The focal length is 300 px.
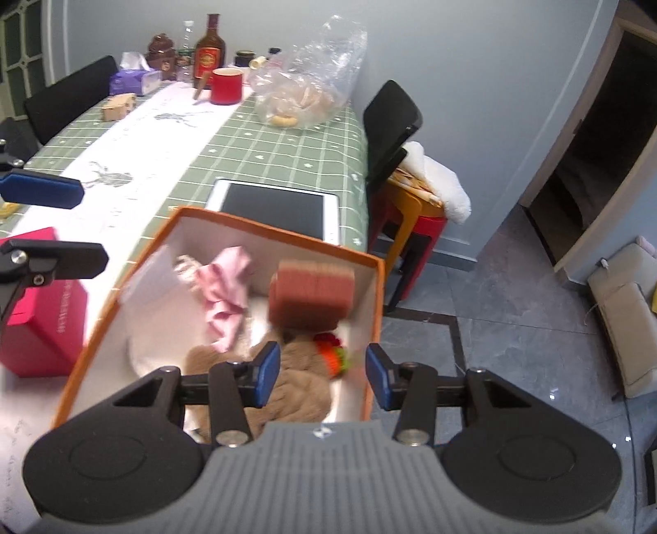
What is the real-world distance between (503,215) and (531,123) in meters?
0.491

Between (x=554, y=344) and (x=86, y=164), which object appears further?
(x=554, y=344)

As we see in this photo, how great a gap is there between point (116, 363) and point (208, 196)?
1.049 feet

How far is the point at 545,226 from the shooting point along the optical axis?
7.003ft

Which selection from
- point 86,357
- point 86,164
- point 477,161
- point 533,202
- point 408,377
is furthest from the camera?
point 533,202

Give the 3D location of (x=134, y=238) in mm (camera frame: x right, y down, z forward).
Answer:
(-269, -52, 377)

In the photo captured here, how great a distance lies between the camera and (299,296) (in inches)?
9.73

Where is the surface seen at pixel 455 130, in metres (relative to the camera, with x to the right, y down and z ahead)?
(0.498, -0.546, 0.991)

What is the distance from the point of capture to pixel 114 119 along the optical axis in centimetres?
58.1

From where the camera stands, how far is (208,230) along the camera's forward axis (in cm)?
29.8

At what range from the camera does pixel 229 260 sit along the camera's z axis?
284 mm

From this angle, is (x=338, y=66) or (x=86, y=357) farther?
(x=338, y=66)

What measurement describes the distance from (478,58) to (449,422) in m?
1.325

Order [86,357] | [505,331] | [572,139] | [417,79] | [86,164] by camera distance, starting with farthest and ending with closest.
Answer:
[572,139] → [505,331] → [417,79] → [86,164] → [86,357]

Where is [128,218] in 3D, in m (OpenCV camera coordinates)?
(-0.298, -0.087, 0.398)

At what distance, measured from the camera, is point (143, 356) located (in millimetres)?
234

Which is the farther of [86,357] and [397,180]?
[397,180]

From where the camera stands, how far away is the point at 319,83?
0.597 m

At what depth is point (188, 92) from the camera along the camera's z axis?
737mm

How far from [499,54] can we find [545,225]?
6.428ft

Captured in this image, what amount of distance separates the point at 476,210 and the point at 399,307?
1.894ft

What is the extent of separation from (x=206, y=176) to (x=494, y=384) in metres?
0.528

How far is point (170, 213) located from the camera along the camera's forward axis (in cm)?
42.1
